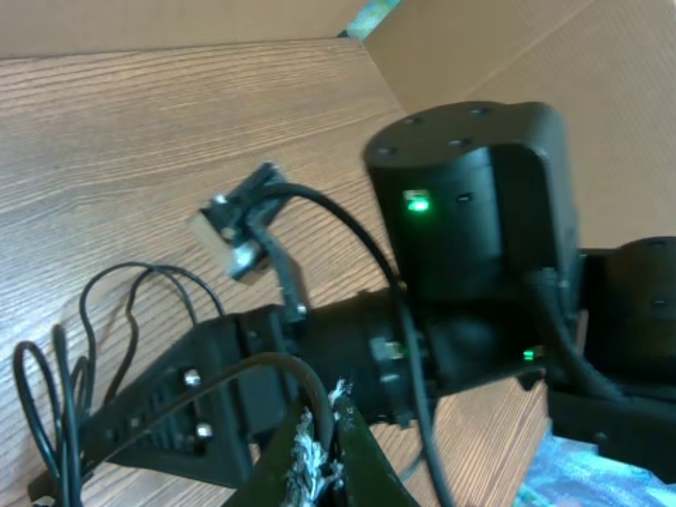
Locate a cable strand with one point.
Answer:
(299, 373)

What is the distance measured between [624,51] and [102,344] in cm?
78.7

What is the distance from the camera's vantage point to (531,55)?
0.747 m

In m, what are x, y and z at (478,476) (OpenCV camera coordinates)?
(0.203, 0.323, 0.661)

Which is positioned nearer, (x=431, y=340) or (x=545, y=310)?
(x=545, y=310)

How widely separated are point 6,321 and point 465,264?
1.288 ft

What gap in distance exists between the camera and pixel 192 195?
1.768 feet

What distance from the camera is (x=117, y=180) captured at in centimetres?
48.8

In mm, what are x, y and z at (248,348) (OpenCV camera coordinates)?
(-36, 38, 183)

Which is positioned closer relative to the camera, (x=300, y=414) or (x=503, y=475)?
(x=300, y=414)

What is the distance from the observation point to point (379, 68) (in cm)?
91.3

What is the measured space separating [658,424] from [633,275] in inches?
2.39

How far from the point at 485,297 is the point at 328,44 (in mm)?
772

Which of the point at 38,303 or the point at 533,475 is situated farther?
the point at 533,475

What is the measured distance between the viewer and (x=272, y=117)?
0.674m

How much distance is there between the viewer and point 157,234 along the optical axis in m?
0.494

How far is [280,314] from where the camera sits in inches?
7.36

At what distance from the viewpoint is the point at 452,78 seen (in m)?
0.836
